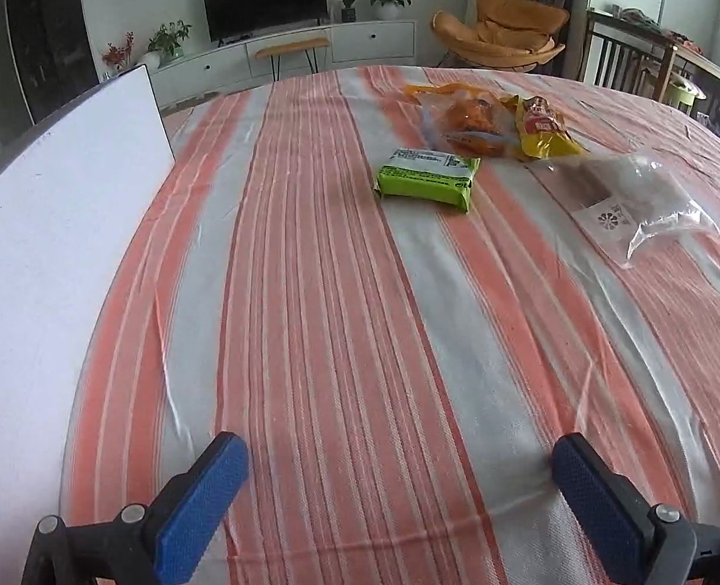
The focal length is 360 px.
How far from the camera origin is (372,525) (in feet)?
0.298

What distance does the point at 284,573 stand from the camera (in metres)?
0.082

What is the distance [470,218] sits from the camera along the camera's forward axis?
0.184m

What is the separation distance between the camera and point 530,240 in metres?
0.170

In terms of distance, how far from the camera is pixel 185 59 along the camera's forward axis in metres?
1.987

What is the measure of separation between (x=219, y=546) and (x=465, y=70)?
0.552 m

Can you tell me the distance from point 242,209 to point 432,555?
0.661 ft

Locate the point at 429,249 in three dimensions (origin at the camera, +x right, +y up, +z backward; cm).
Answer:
(3.3, 2.1, -16.8)

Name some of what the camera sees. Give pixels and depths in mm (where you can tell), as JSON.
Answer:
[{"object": "yellow-red bag", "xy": [543, 127], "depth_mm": 222}, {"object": "white box wall", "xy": [38, 258]}, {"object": "orange bag", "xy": [466, 118], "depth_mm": 245}, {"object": "orange-and-grey striped cloth", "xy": [335, 340], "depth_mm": 138}, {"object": "green packet", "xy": [429, 178], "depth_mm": 191}]

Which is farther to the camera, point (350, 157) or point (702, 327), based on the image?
point (350, 157)

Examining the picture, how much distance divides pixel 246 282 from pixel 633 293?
0.191 metres

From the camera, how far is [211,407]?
4.80 inches

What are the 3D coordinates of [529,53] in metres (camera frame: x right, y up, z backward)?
(0.769, 1.199, -1.321)

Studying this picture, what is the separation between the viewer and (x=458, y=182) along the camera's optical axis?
0.186 m

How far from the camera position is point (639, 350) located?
121mm

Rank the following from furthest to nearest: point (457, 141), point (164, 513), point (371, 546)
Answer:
point (457, 141), point (371, 546), point (164, 513)

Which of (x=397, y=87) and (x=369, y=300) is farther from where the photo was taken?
(x=397, y=87)

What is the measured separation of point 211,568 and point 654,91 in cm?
224.7
